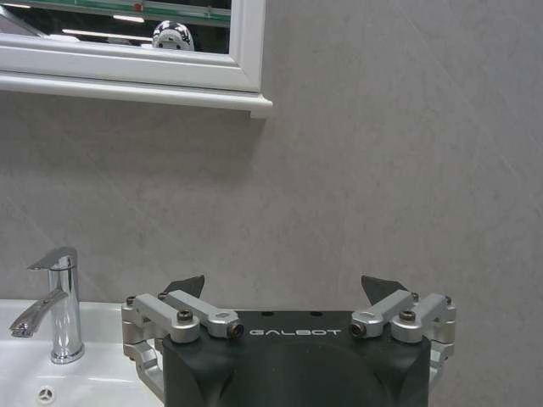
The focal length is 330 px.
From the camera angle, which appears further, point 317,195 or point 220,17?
point 317,195

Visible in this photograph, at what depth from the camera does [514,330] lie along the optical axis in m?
0.695

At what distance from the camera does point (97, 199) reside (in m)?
0.600

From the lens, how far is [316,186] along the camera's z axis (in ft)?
2.044

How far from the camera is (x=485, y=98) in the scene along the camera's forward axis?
623mm

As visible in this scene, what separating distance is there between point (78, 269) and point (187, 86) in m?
0.401

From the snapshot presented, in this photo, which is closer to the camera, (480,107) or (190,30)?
(190,30)

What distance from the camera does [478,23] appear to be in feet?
1.976

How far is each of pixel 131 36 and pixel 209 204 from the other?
0.298 meters

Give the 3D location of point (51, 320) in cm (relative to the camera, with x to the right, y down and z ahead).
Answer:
(-36.2, 19.3, 55.1)

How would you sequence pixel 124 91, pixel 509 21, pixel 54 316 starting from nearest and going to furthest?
pixel 124 91 < pixel 54 316 < pixel 509 21

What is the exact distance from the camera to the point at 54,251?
527mm

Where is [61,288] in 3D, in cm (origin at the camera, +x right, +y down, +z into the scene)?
(-33.1, 13.4, 53.0)

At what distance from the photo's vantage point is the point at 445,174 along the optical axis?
638mm

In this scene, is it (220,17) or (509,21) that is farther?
(509,21)

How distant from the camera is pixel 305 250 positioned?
0.641m

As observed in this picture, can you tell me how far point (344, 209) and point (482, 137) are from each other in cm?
30.2

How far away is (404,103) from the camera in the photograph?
0.612 metres

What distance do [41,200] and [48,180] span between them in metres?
0.040

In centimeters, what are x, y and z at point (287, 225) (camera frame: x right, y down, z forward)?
(3.8, 3.8, 63.1)

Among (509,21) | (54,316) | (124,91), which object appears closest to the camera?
(124,91)

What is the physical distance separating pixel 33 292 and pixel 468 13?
957 mm

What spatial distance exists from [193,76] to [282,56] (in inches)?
7.49
